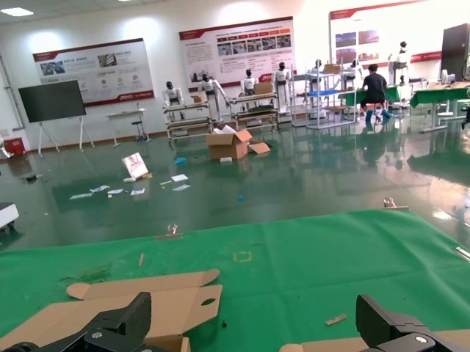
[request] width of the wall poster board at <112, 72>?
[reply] 125.5 centimeters
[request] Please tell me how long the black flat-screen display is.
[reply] 121.4 centimeters
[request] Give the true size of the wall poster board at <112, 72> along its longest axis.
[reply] 242.0 centimeters
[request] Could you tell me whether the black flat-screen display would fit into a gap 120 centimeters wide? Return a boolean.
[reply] true
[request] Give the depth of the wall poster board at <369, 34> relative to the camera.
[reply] 640.6 centimeters
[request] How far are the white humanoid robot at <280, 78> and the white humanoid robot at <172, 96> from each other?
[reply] 259.6 centimeters
